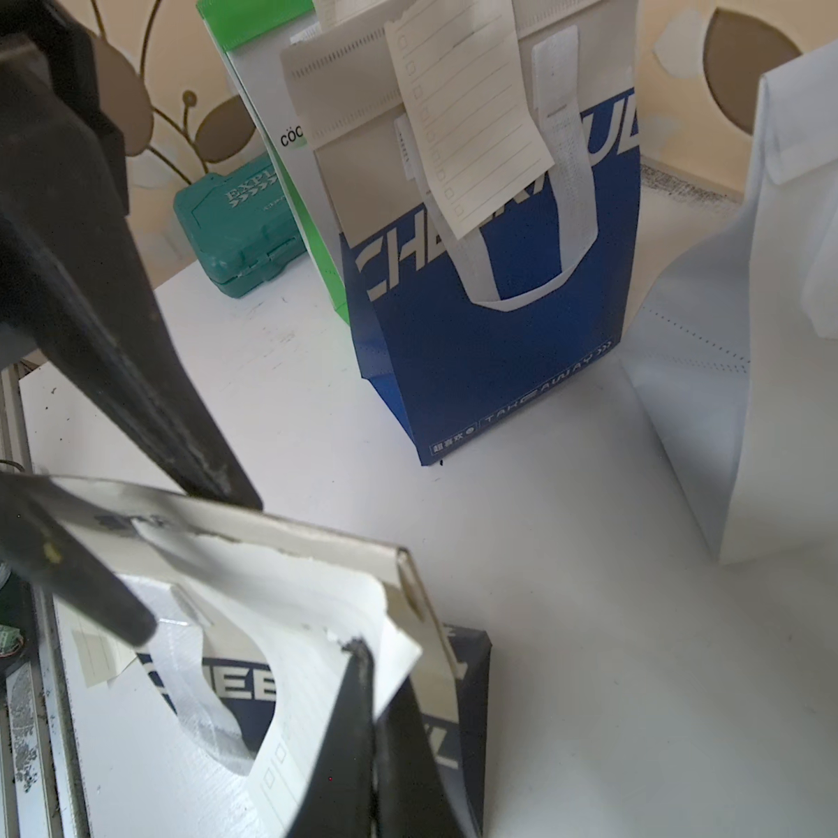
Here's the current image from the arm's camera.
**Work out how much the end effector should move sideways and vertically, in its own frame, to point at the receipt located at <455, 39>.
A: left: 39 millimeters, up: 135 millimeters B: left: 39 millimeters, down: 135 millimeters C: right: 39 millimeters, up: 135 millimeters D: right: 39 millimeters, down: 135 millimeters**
C

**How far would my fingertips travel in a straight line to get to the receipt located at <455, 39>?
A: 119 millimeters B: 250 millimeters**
B

